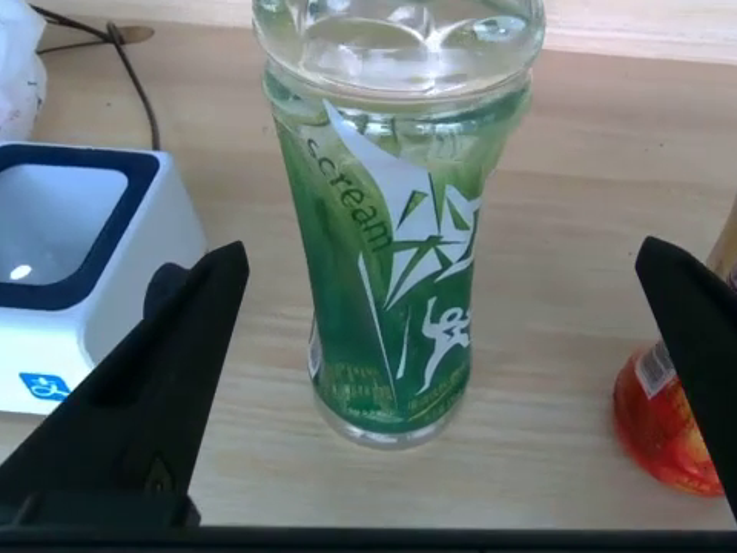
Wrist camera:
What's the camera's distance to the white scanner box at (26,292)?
20.0 cm
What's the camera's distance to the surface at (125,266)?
21.6 cm
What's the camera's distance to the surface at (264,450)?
22.5 cm
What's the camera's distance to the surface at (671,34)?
45.4 cm
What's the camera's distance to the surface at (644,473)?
20.9 cm
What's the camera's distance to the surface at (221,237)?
31.3 cm
